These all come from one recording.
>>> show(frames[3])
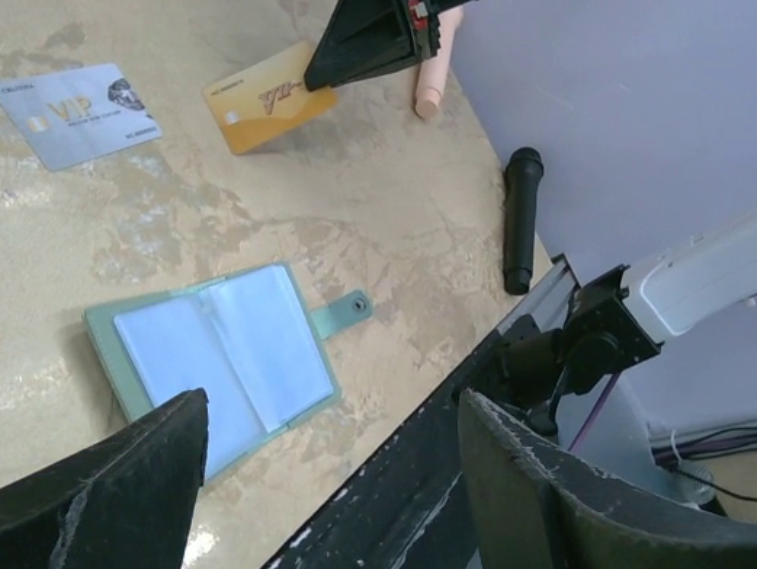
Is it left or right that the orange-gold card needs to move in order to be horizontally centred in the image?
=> right
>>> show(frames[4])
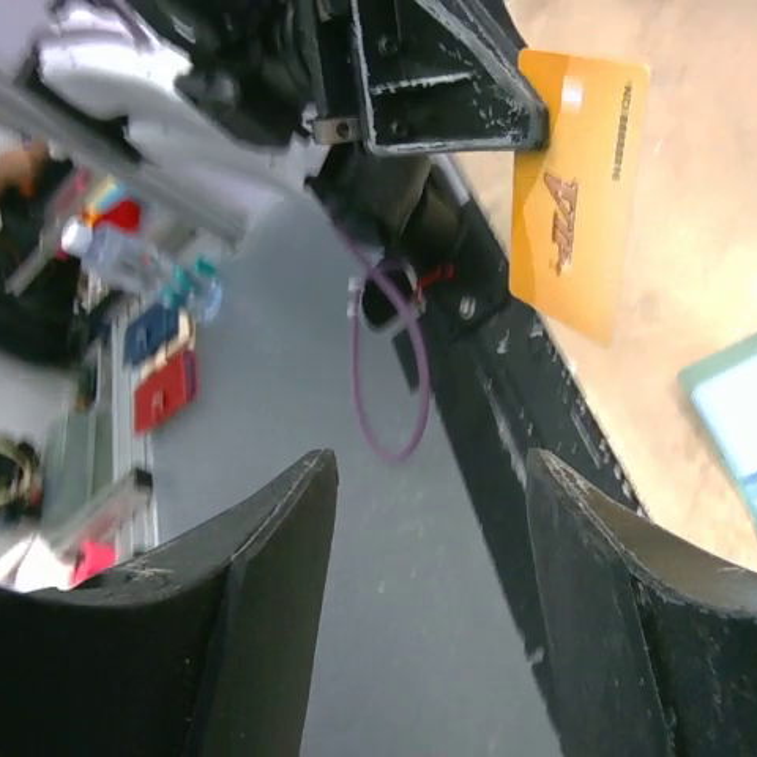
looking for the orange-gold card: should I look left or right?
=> right
